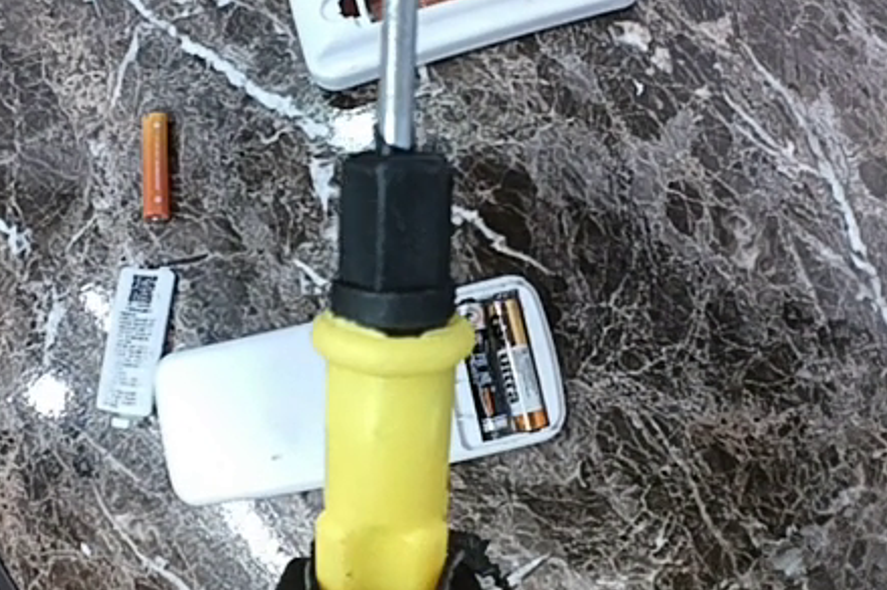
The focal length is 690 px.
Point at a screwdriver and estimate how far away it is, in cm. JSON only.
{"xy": [390, 340], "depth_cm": 7.3}
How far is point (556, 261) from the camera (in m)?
0.231
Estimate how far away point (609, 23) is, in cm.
24.8
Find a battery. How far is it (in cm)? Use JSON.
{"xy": [518, 366], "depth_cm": 21.2}
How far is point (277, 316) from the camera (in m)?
0.242
